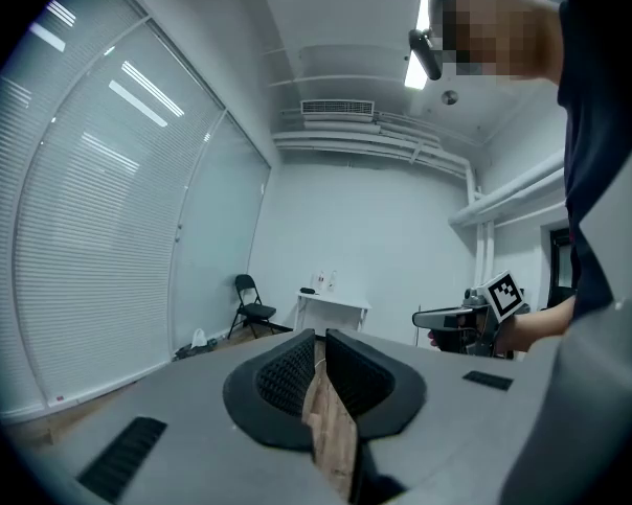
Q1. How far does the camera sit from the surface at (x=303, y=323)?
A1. 7.1 ft

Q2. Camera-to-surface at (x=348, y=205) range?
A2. 7.2 ft

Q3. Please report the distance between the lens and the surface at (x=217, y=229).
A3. 4.8 ft

